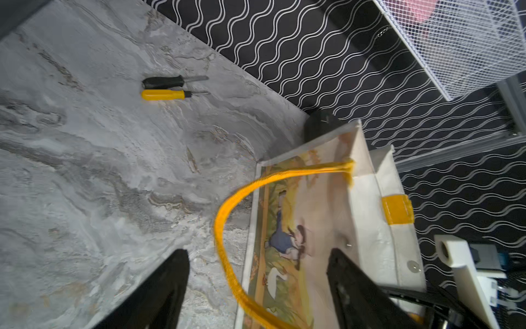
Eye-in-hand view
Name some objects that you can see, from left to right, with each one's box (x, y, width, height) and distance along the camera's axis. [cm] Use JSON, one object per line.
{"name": "yellow screwdriver", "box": [142, 89, 68, 12], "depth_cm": 33.2}
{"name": "black screwdriver", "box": [142, 75, 67, 14], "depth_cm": 34.2}

